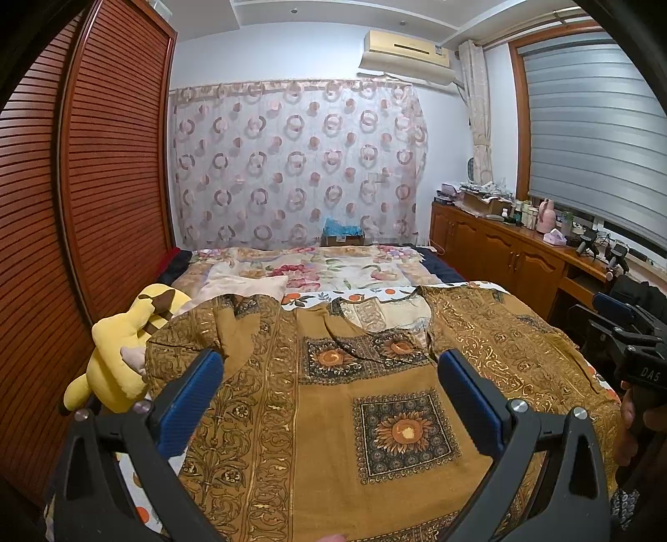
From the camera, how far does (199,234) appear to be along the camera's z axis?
2091mm

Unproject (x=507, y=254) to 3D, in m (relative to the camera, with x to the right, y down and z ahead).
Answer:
(1.156, -0.144, 1.387)

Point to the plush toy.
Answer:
[120, 355]

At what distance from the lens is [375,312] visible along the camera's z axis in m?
0.436

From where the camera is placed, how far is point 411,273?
1.284 metres

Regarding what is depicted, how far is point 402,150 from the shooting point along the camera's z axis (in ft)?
6.694

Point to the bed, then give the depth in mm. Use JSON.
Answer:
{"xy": [333, 266], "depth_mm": 1372}

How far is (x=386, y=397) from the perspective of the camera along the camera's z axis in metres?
0.266

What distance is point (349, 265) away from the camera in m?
1.389

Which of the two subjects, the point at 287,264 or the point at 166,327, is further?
the point at 287,264

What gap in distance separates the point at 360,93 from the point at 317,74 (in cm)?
41.0

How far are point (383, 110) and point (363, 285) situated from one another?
1.697 m

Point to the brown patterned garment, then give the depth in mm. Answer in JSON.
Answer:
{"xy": [346, 400], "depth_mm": 264}

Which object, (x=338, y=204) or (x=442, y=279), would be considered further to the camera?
(x=338, y=204)

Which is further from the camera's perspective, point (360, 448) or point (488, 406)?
point (360, 448)

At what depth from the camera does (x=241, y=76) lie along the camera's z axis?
1594mm

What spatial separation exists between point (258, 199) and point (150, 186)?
46.43 inches

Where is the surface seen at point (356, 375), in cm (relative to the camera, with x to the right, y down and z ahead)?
(3.2, 12.4, 30.4)

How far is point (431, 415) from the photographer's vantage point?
0.239 m

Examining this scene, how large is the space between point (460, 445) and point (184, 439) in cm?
25.4
